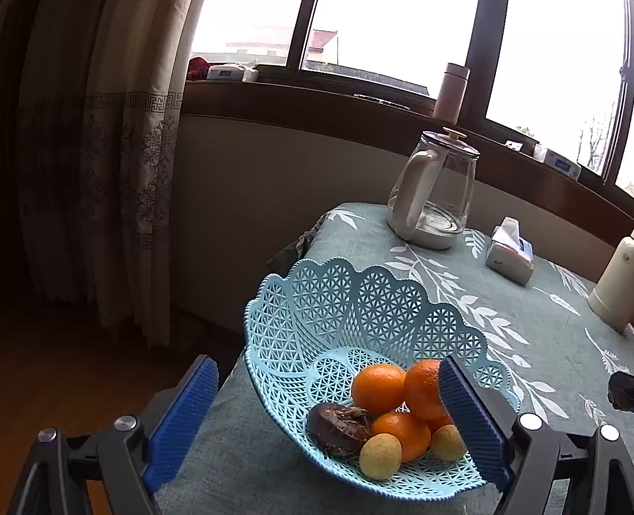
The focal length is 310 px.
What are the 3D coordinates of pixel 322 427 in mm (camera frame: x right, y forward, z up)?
(3, 162, -99)

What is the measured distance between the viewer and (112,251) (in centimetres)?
91.3

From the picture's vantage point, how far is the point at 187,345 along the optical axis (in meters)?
1.096

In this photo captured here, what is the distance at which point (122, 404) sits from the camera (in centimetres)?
81.3

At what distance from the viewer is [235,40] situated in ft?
2.640

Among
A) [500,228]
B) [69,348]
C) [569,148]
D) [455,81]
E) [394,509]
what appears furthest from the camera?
[69,348]

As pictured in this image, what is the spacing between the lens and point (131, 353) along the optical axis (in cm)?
100.4

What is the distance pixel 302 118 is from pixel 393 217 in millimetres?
429

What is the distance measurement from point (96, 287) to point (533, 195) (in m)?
1.441

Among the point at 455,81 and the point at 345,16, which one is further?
the point at 345,16

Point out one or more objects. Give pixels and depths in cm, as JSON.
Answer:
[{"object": "basket", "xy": [328, 298], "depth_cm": 27.6}, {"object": "oranges", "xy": [377, 388], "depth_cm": 19.3}]

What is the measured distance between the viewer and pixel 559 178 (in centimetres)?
62.1

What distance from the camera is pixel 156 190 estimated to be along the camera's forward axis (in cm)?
80.7

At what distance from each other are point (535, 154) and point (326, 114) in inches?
23.22

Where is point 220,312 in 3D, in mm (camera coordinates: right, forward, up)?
(-356, 1098, -199)

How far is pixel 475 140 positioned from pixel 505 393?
0.664 m

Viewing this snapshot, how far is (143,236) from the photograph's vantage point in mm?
835

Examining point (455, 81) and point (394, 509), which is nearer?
point (394, 509)
